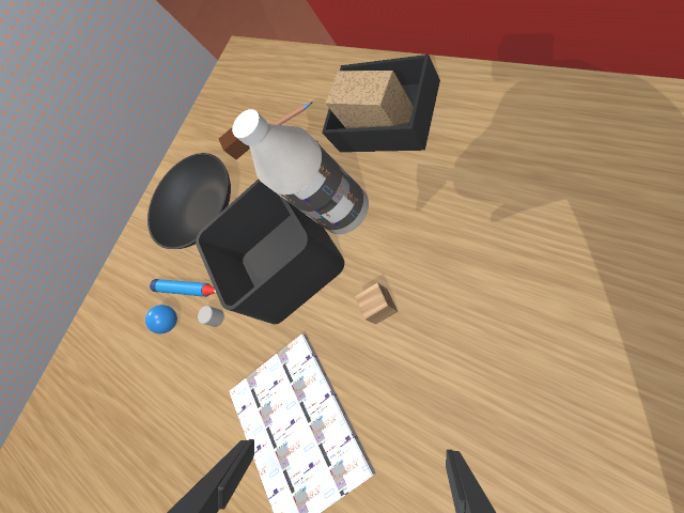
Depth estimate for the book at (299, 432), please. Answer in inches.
19.5 inches
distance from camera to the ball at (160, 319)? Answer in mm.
621 millimeters
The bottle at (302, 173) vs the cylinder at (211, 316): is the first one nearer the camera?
yes
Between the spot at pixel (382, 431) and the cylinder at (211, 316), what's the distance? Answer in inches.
10.5 inches
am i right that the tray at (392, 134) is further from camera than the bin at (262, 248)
no
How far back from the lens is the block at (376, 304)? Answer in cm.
47.7 centimeters
